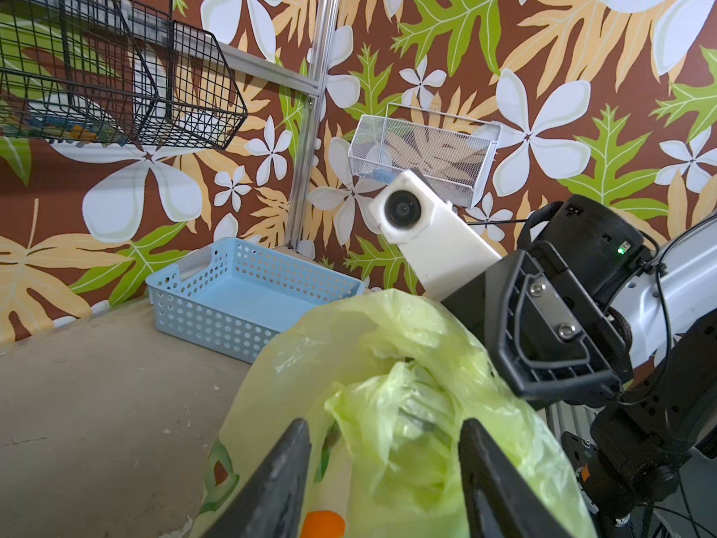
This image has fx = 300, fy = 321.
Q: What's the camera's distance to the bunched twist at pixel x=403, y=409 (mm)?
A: About 104 mm from the camera.
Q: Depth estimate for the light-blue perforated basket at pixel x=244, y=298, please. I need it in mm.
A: Approximately 611 mm.
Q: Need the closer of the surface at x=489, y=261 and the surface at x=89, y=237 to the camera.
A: Looks like the surface at x=489, y=261.
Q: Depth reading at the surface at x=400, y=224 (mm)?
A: 182 mm or so.
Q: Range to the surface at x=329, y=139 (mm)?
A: Around 788 mm.
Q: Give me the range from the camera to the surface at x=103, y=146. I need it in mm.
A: Roughly 452 mm from the viewpoint.
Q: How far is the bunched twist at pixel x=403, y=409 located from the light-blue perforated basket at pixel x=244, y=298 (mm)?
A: roughly 558 mm
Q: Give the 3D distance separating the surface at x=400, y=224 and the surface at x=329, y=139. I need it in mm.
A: Estimated: 679 mm.
